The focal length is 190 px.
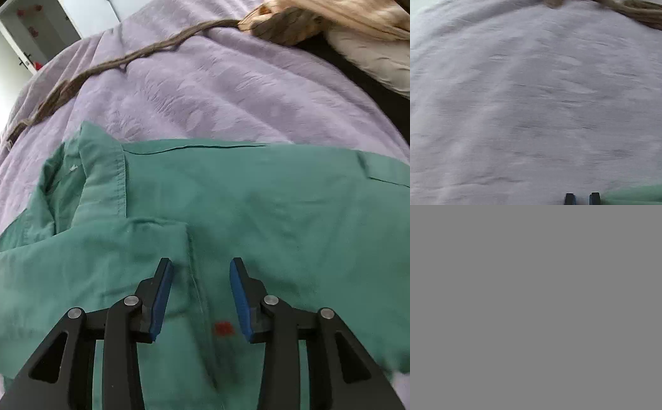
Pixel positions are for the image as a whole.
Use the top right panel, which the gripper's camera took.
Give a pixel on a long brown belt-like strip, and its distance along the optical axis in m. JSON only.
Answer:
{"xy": [641, 9], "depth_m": 0.334}

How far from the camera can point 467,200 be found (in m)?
0.119

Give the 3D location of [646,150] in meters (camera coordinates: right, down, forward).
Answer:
(0.095, 0.039, 0.136)

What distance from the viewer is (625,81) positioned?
7.68 inches

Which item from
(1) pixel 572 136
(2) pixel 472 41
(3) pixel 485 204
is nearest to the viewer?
(3) pixel 485 204

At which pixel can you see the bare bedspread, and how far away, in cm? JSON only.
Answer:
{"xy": [520, 94], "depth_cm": 18.4}

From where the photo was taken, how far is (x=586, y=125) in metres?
0.157

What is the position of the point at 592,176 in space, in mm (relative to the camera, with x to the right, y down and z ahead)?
(41, 54, 126)

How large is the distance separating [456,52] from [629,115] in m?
0.243

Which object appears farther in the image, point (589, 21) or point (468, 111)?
point (589, 21)

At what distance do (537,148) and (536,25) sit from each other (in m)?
0.220

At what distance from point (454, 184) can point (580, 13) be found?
1.115 ft

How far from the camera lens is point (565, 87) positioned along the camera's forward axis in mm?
188

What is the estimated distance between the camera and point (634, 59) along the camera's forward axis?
0.227 meters

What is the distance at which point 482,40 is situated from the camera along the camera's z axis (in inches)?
10.52

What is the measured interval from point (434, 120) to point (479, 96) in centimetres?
5.3

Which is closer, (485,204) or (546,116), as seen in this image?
(485,204)

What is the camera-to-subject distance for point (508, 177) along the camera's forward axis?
13.0 cm

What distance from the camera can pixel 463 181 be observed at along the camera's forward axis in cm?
13.0
